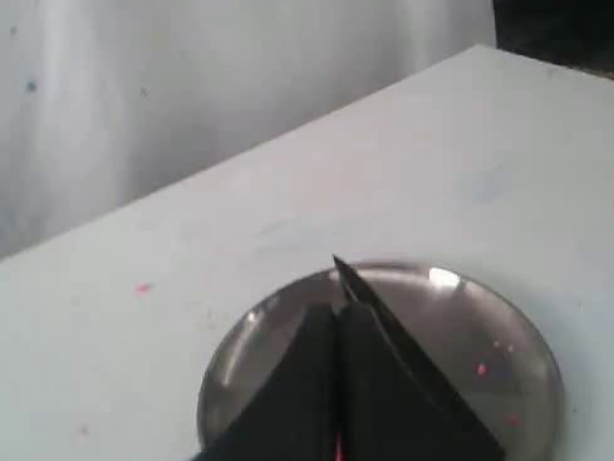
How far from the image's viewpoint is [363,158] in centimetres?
75.2

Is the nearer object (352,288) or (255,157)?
(352,288)

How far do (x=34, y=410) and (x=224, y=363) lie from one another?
151mm

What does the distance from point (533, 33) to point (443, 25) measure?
5.353 feet

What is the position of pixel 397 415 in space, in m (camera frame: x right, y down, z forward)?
(0.011, 0.023, 0.080)

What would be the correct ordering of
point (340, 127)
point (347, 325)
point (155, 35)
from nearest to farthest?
point (347, 325) → point (155, 35) → point (340, 127)

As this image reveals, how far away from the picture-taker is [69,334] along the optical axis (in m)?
0.571

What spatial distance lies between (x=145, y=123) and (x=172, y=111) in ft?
0.125

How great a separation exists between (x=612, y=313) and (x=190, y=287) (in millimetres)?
371

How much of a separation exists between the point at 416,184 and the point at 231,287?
0.794 ft

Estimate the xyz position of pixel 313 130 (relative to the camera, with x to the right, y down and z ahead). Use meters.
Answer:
(0.008, -0.136, 0.829)

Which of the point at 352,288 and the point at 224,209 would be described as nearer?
the point at 352,288

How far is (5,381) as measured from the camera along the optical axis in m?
0.538

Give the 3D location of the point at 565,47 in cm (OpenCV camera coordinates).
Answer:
(101.6, -71.9, 236.2)

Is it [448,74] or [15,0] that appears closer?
[15,0]

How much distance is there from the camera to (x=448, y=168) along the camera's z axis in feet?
2.315

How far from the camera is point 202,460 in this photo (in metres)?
0.071

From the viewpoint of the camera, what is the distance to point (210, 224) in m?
0.681

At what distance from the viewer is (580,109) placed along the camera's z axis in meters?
0.782

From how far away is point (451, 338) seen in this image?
501 millimetres

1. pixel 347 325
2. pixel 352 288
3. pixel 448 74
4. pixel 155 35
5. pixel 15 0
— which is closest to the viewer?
pixel 347 325

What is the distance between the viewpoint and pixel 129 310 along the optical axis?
1.916 ft

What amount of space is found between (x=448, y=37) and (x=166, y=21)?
48.2 centimetres
